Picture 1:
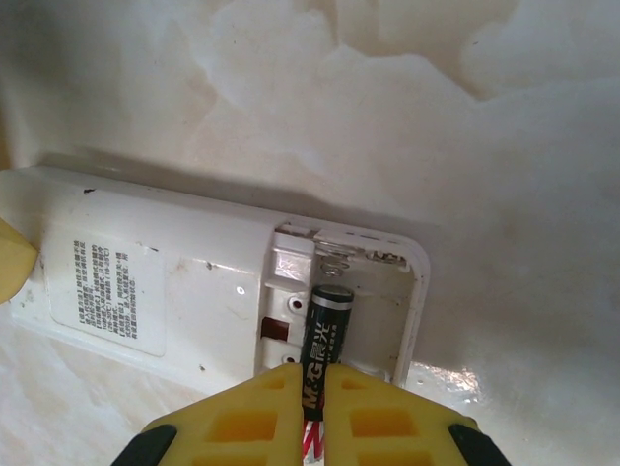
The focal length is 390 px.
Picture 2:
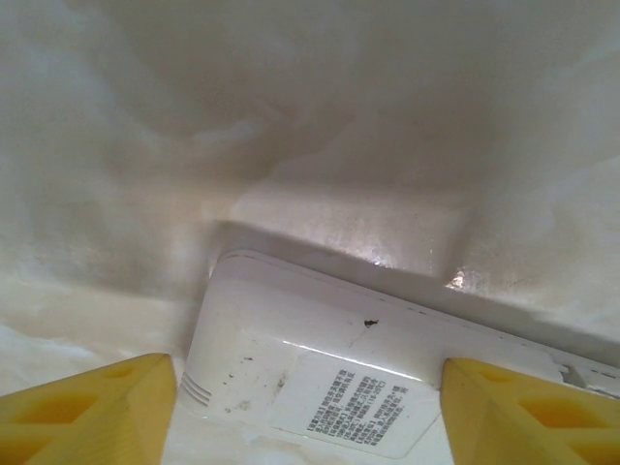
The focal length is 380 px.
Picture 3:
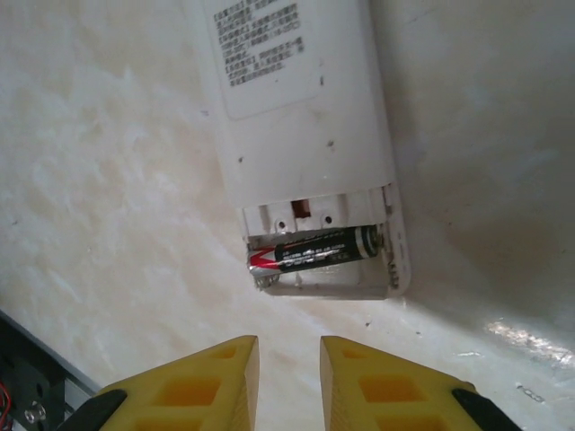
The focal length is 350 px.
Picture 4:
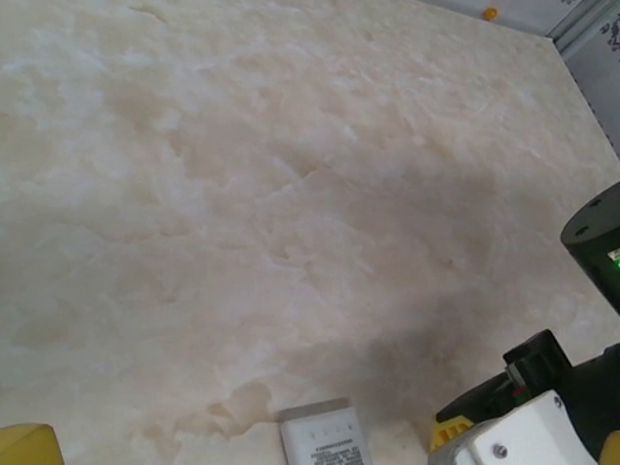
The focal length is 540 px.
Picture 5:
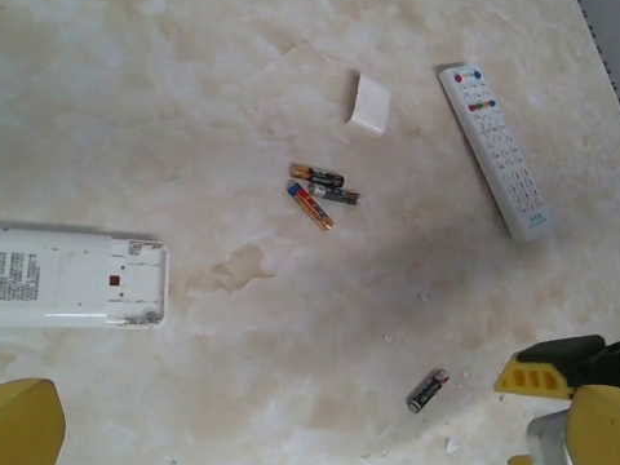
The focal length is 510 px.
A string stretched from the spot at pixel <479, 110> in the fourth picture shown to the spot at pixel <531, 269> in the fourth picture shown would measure 0.194 m.
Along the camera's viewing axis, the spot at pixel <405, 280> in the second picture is 0.101 m out.
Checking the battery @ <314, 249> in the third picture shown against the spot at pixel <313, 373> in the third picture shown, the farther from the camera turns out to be the spot at pixel <313, 373> in the third picture shown.
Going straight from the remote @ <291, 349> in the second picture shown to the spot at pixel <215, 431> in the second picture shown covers 0.066 m.
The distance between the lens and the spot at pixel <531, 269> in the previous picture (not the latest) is 0.494 m.
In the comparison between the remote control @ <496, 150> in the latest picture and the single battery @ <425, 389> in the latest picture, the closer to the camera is the single battery.
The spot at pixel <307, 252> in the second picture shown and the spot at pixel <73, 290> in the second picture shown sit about 0.067 m from each other.
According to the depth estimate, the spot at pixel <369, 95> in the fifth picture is 0.437 m from the camera.
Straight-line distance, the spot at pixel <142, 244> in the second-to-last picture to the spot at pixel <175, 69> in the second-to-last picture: 0.154 m.
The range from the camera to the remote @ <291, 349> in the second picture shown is 0.092 m.
